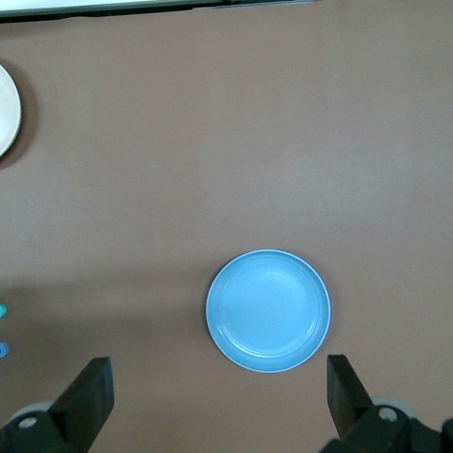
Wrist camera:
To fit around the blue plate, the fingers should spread 19.7 centimeters.
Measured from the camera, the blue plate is 59.5 centimeters away.
